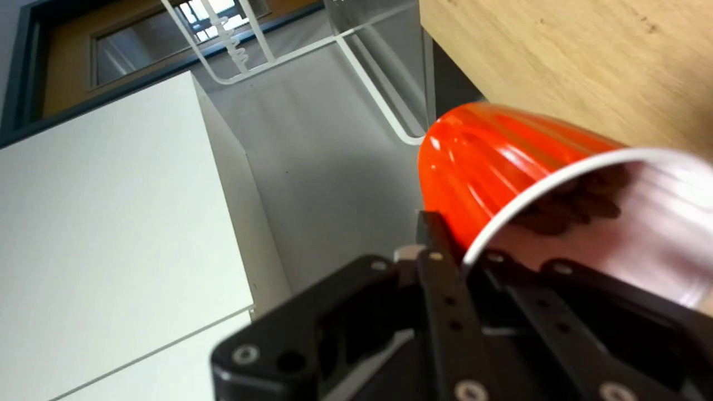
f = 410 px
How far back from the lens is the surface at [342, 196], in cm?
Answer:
It's about 112.9 cm away.
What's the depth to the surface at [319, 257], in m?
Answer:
I'd estimate 1.054 m.
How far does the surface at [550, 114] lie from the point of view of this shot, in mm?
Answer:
497 mm, roughly.
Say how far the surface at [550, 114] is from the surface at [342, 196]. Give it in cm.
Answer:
Roughly 69.9 cm in a straight line.
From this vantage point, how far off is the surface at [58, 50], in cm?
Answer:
231.5 cm.
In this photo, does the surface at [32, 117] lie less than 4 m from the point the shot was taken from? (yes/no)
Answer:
Yes.
